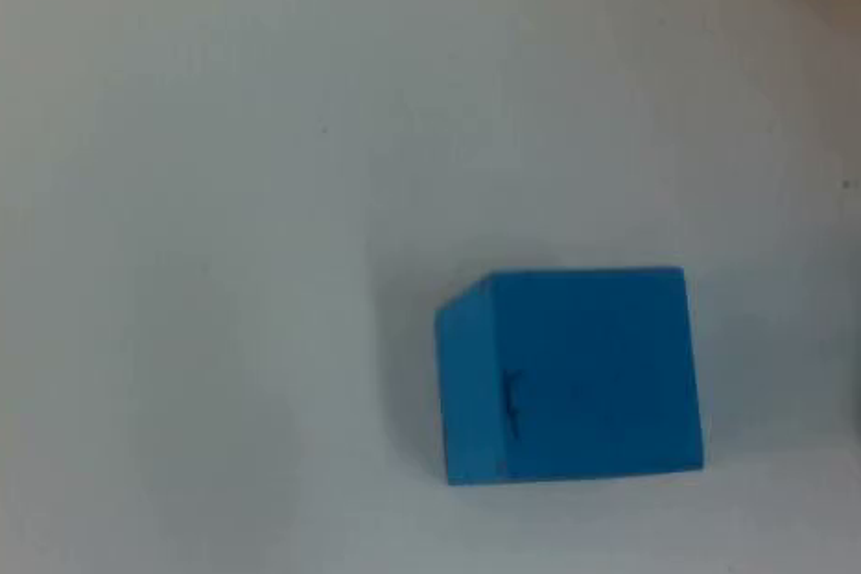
### Compute the depth of the blue cube at [570, 373] in camera coordinates. Reply in plain English.
The distance from the camera to the blue cube at [570, 373] comes out to 26.8cm.

### Grasp planning: width of the blue cube at [570, 373]? Reply in plain English.
To fit around the blue cube at [570, 373], the fingers should spread 6.6cm.

